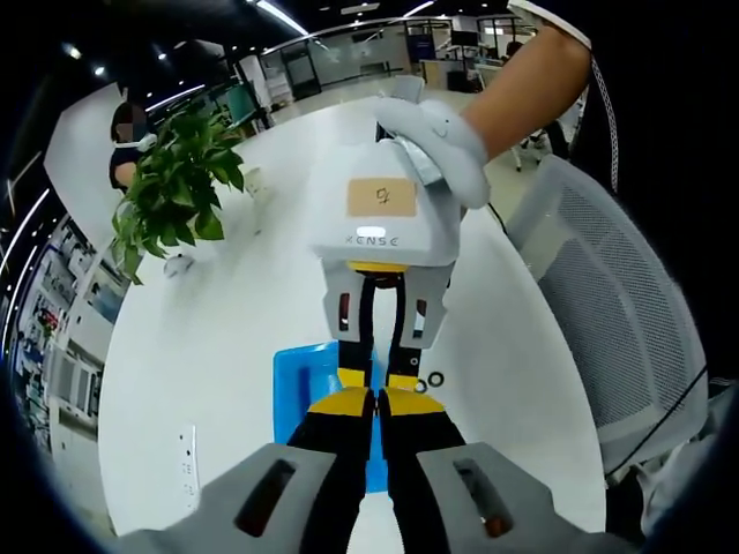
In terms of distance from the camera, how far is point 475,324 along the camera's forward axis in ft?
0.96

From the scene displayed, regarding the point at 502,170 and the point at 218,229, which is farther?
the point at 502,170

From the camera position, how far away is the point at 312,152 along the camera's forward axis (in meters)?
0.75

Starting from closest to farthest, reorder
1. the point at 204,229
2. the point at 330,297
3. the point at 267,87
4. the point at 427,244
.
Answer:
1. the point at 427,244
2. the point at 330,297
3. the point at 204,229
4. the point at 267,87

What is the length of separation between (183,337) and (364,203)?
511 millimetres

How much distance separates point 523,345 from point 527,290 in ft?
0.28

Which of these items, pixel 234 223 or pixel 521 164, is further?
pixel 521 164

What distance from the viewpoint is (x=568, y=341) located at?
27.8cm

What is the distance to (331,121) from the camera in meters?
0.97

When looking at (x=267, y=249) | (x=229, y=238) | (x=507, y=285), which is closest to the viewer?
(x=507, y=285)

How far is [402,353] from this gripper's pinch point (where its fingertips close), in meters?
0.05

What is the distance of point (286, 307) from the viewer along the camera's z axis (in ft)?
1.22

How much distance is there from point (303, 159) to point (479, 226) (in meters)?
0.62

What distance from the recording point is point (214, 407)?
11.11 inches

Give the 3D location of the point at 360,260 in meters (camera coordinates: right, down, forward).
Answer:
(-0.005, -0.007, 0.094)

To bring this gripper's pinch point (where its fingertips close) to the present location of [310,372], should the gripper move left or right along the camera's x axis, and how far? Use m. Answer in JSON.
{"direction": "left", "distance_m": 0.087}

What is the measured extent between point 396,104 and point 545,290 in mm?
407

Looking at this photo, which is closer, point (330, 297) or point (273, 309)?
point (330, 297)

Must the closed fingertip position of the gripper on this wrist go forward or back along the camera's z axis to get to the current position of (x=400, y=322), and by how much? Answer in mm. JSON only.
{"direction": "forward", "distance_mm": 45}

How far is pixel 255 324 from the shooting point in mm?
364

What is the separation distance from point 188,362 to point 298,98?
6231 mm

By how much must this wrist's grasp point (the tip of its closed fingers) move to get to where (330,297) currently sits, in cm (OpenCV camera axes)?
(-3.3, -4.5, 5.0)

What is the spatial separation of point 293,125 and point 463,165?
1.41 metres

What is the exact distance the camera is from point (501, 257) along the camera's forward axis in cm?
34.4

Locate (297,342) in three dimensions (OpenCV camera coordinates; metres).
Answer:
(-0.110, 0.093, 0.331)

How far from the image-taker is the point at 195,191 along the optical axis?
1.151 ft

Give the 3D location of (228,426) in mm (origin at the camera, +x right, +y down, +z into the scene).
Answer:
(-215, 219, 262)
